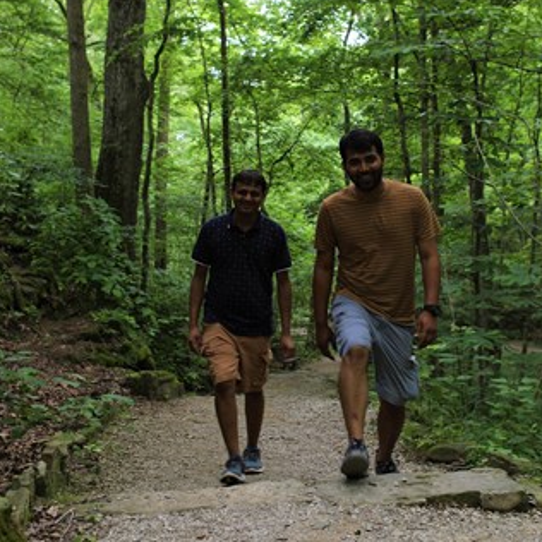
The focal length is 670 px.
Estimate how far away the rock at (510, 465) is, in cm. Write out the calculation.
Edges: (487, 456), (534, 472)
True size: about 33.7 cm
Size in the image = sqrt((534 - 487)^2 + (472 - 456)^2) = 50 px
Depth = focal length * true size / size in the image = 670 * 33.7 / 50 = 451.6 cm
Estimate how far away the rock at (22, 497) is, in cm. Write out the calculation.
Edges: (23, 471), (21, 527)
True size: about 29.6 cm
Size in the image = sqrt((23 - 21)^2 + (527 - 471)^2) = 56 px
Depth = focal length * true size / size in the image = 670 * 29.6 / 56 = 354.1 cm
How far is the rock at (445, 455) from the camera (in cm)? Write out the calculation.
Edges: (423, 454), (468, 454)
True size: about 34.0 cm
Size in the image = 468 - 423 = 45 px
Depth = focal length * true size / size in the image = 670 * 34.0 / 45 = 506.2 cm
